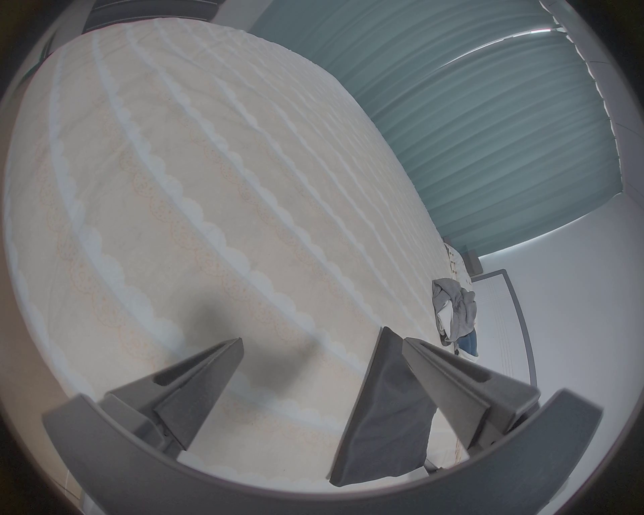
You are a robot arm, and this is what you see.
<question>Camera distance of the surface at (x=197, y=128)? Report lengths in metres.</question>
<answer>0.137 m</answer>
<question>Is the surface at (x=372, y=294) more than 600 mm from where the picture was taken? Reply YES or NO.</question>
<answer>NO</answer>
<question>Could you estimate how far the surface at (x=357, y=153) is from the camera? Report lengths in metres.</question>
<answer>0.439 m</answer>
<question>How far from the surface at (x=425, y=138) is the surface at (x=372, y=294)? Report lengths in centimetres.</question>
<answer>150.4 cm</answer>
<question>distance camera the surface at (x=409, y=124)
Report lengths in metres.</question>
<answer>1.079 m</answer>
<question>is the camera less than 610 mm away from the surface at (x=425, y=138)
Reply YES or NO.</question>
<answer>NO</answer>
